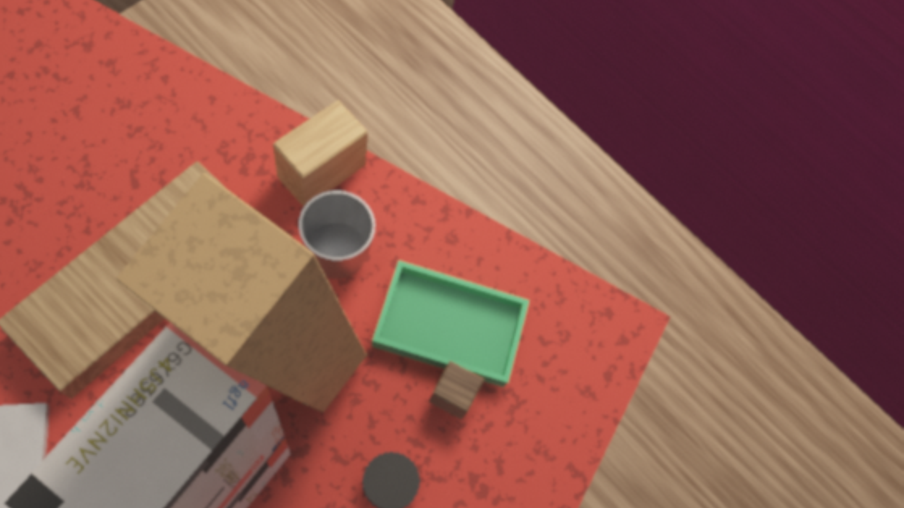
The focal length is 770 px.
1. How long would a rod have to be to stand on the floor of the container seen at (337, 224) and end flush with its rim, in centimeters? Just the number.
3.6
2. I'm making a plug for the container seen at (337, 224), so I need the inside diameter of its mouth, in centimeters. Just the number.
4.3
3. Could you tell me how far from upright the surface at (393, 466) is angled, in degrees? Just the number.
90
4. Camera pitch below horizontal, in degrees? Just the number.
65
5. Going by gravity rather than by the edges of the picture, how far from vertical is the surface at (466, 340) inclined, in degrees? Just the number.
90
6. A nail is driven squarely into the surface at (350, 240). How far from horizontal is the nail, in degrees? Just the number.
89
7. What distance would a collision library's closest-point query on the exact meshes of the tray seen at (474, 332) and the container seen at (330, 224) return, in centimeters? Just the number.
1.9
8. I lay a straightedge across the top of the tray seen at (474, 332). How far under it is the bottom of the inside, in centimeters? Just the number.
0.9
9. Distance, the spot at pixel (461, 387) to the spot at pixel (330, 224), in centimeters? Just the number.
13.9
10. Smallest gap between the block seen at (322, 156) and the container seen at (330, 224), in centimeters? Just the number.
1.4
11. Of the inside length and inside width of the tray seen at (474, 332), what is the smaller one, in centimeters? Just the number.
4.9
